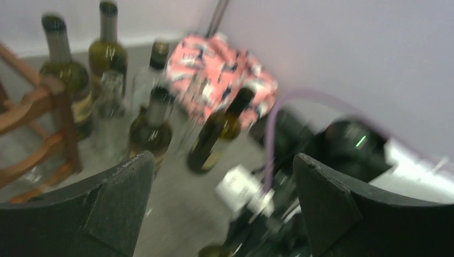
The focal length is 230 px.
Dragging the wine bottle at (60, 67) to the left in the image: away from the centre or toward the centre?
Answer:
Away from the centre.
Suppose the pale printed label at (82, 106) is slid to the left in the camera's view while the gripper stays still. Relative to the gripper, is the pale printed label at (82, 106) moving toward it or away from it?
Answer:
Away from it.
